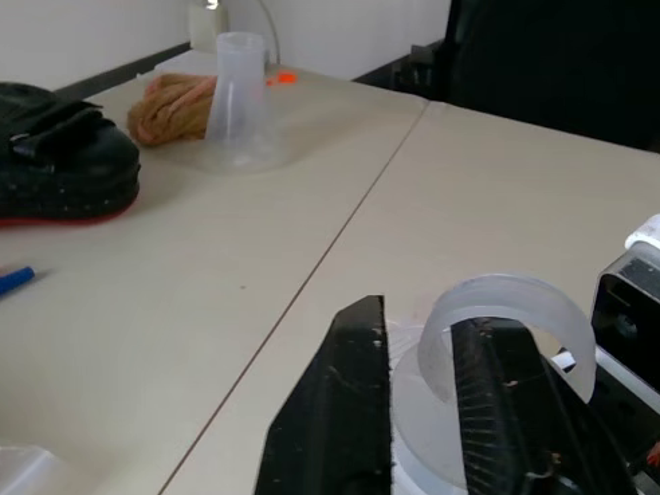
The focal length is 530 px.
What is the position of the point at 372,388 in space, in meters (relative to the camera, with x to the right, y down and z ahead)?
(0.005, 0.018, 0.067)

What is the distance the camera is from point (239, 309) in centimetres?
40.6

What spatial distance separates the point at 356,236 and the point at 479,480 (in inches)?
17.08

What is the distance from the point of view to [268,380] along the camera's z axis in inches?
13.94

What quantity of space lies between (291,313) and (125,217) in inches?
7.46

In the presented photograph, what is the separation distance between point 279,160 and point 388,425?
554 millimetres

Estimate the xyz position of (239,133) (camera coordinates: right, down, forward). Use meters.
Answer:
(-0.094, -0.118, 0.560)

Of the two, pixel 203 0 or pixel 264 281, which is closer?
pixel 264 281

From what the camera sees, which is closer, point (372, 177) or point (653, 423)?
point (653, 423)

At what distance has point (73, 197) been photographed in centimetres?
45.0

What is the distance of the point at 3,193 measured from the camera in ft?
1.419

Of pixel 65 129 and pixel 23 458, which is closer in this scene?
pixel 23 458

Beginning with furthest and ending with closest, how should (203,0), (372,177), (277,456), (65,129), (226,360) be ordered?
(203,0), (372,177), (65,129), (226,360), (277,456)

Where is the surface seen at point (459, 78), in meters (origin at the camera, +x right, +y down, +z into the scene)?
(0.230, -0.303, 0.943)

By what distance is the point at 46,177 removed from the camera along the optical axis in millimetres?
434

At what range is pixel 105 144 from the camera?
48.7 centimetres

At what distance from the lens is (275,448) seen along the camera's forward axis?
6.4cm

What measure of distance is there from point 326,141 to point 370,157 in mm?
61

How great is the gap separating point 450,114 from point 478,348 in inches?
29.69

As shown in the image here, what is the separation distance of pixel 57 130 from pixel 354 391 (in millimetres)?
452

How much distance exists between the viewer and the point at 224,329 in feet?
1.271

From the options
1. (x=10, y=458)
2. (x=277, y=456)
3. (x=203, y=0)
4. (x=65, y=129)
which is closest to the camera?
(x=277, y=456)

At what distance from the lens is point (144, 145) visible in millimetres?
592
